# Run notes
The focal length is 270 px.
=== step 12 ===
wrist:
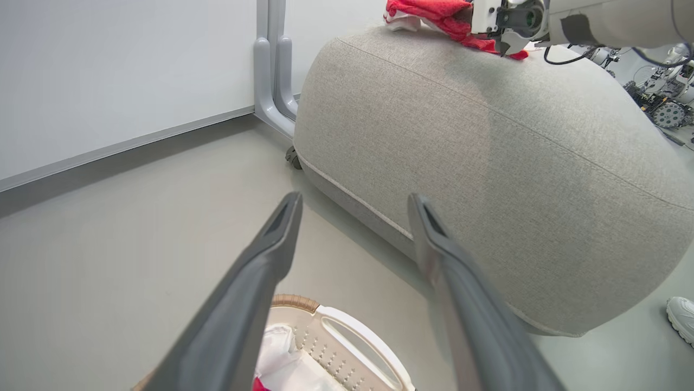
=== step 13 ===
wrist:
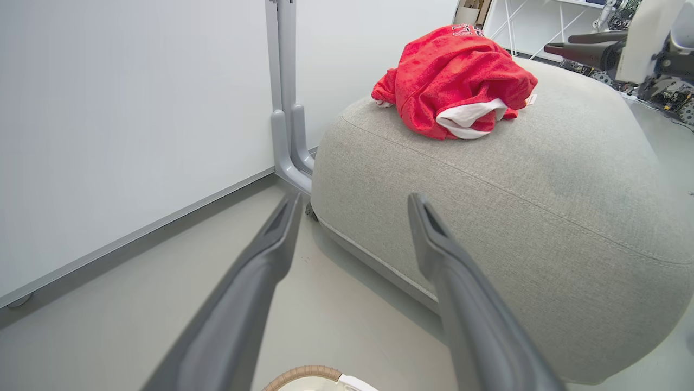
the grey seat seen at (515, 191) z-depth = 33.7cm.
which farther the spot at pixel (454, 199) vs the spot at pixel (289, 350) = The spot at pixel (289, 350).
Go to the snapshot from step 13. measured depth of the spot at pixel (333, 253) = 65.6cm.
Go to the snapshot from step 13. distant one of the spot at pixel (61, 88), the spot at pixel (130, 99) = The spot at pixel (130, 99).
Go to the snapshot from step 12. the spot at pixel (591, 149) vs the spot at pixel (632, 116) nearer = The spot at pixel (591, 149).
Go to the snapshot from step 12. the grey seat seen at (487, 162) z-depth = 32.0cm.
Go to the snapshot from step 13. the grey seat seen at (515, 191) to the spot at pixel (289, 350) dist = 45.0cm.
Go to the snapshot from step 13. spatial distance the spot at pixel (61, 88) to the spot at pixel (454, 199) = 60.0cm.
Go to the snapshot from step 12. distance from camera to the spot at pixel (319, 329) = 30.8cm.
